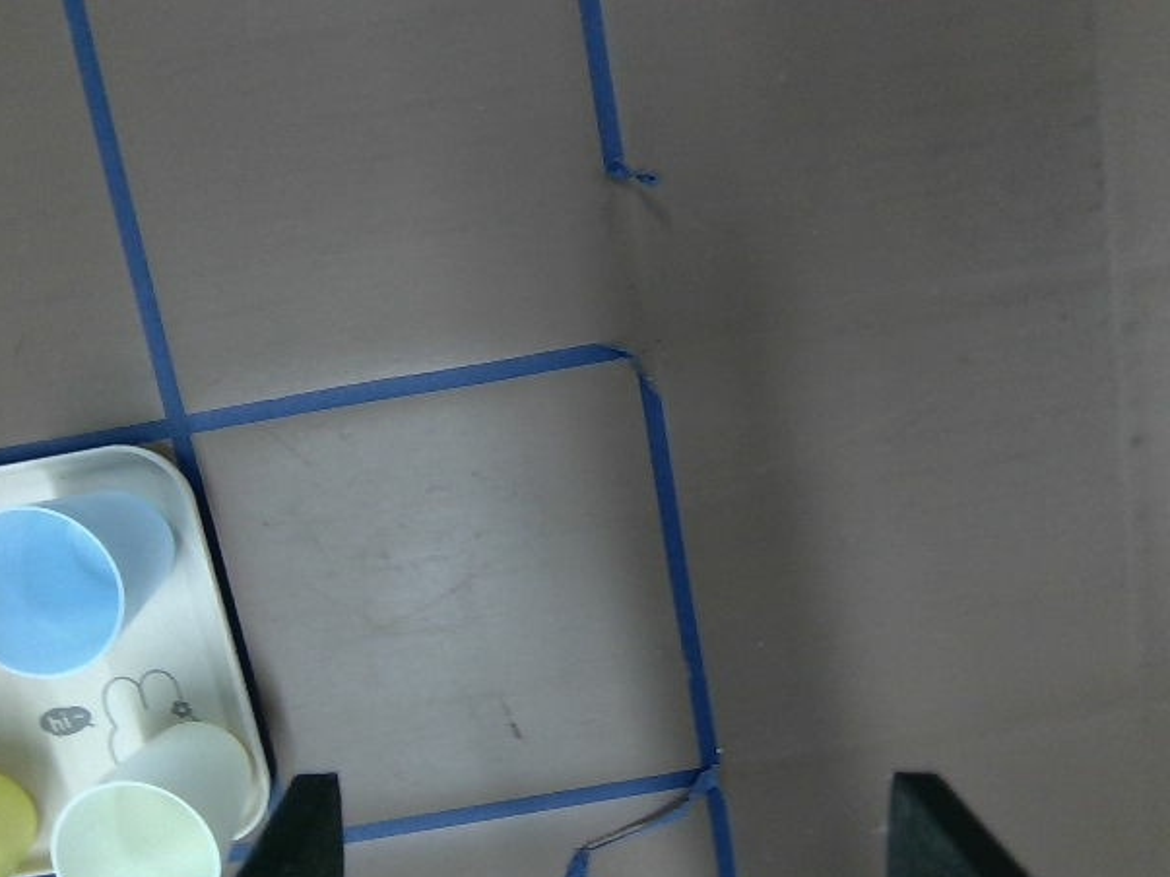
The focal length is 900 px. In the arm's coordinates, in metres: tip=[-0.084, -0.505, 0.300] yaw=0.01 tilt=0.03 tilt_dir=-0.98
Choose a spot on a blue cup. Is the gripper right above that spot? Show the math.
Blue cup: pixel (35, 590)
Going straight down, the gripper lands at: (572, 495)
Offset right in the image ≈ -0.261 m
Offset up in the image ≈ -0.035 m
Image right, in the arm's axes = (cos(yaw), sin(yaw)) = (cos(0.01), sin(0.01)) = (1.000, 0.010)
Image up, in the arm's axes = (-sin(yaw), cos(yaw)) = (-0.010, 1.000)
Move = offset right * image right + offset up * image up = -0.261 * (1.000, 0.010) + (-0.035) * (-0.010, 1.000) = (-0.261, -0.038) m
Goal = tip + move = (-0.084, -0.505) + (-0.261, -0.038) = (-0.345, -0.543) m
Distance to move = sqrt((-0.261)^2 + (-0.038)^2) = 0.264 m
Lined up (within 0.02 m)? 0.264 >= 0.02, so no
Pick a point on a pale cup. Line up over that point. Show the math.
Pale cup: pixel (142, 852)
Going straight down, the gripper lands at: (572, 495)
Offset right in the image ≈ -0.223 m
Offset up in the image ≈ -0.176 m
Image right, in the arm's axes = (cos(yaw), sin(yaw)) = (cos(0.01), sin(0.01)) = (1.000, 0.010)
Image up, in the arm's axes = (-sin(yaw), cos(yaw)) = (-0.010, 1.000)
Move = offset right * image right + offset up * image up = -0.223 * (1.000, 0.010) + (-0.176) * (-0.010, 1.000) = (-0.221, -0.178) m
Goal = tip + move = (-0.084, -0.505) + (-0.221, -0.178) = (-0.305, -0.683) m
Distance to move = sqrt((-0.221)^2 + (-0.178)^2) = 0.284 m
Lined up to begin with (within 0.02 m)? 0.284 >= 0.02, so no
